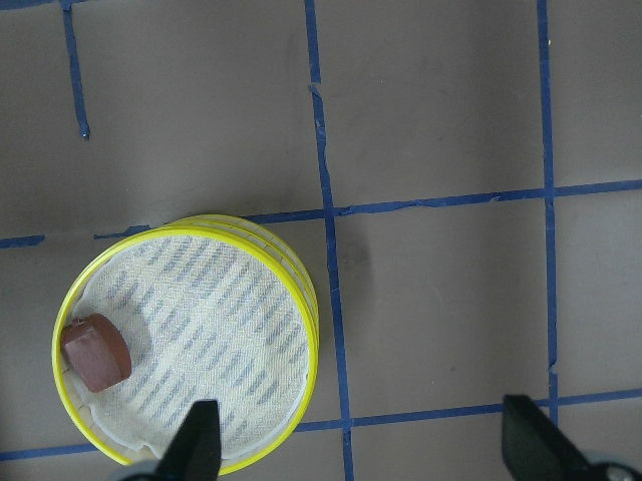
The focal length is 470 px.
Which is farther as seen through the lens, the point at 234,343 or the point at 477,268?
the point at 477,268

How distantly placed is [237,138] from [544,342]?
0.40 m

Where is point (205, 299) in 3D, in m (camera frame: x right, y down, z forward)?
(-0.105, 0.052, 0.414)

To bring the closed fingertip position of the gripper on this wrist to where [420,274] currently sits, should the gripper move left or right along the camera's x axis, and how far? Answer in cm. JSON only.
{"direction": "right", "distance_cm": 9.4}

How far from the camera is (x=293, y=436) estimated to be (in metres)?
0.53

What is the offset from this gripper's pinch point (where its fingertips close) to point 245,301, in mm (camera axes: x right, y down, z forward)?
(-81, -4, 254)

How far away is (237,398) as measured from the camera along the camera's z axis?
42.5 cm

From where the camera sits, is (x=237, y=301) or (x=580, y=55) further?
(x=580, y=55)

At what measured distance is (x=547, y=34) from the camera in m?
0.48

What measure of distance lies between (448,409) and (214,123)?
15.89 inches

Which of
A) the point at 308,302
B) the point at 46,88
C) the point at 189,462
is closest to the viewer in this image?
the point at 189,462

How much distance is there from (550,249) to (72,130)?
517mm

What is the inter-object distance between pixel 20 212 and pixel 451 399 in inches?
19.97

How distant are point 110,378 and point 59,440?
0.20 meters

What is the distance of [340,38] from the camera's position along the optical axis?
47.2 cm

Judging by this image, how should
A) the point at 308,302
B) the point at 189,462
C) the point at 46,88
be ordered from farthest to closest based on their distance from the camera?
the point at 46,88, the point at 308,302, the point at 189,462

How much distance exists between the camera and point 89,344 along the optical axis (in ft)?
1.26

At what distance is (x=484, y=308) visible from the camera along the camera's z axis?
1.678 feet

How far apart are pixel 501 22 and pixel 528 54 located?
0.04m

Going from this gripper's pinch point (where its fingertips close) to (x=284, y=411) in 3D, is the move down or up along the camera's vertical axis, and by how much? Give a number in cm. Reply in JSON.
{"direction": "down", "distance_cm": 9.7}

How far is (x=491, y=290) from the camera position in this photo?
509 mm

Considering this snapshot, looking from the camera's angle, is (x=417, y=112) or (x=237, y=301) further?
(x=417, y=112)

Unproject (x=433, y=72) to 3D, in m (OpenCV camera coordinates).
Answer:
(0.113, -0.172, 0.478)

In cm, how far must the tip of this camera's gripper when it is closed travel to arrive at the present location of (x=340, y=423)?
39.4

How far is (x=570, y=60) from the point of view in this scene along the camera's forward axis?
1.574 ft

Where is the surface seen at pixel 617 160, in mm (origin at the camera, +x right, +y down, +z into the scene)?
(313, -85, 494)

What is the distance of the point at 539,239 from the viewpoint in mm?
503
